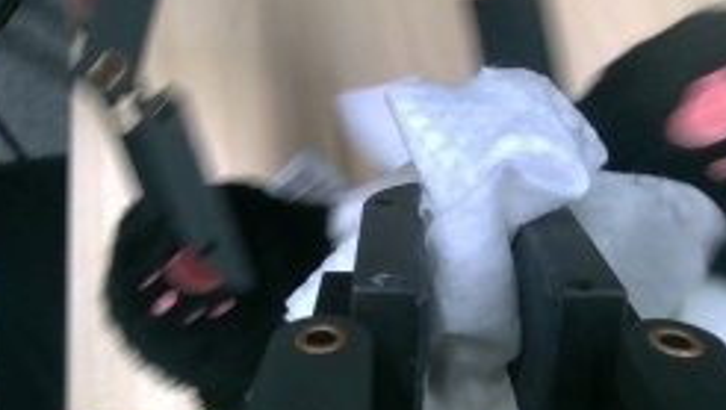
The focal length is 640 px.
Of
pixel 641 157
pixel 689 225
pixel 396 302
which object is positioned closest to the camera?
pixel 396 302

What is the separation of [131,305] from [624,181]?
98 millimetres

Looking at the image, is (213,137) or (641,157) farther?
(213,137)

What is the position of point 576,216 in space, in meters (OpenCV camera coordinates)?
(0.033, 0.002, 0.096)

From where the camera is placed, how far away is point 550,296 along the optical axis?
7.3 centimetres

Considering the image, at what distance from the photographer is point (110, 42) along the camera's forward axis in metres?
0.11

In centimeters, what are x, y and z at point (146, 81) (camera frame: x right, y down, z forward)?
(-8.8, -5.1, 26.5)

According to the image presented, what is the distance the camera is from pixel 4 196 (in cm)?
34.9

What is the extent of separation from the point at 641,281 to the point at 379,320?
0.05m

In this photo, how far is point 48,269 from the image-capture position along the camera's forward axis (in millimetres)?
328

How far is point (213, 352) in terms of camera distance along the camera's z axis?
0.13 meters

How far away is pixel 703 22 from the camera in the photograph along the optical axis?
11.9 centimetres

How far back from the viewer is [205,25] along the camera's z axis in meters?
0.28

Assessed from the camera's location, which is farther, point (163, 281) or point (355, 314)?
point (163, 281)

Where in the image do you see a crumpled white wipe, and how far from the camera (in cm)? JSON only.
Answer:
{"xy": [476, 157], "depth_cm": 8.9}

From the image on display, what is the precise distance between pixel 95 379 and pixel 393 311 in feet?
0.60

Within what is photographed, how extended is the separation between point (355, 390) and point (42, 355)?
0.30m

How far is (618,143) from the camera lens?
0.407 ft
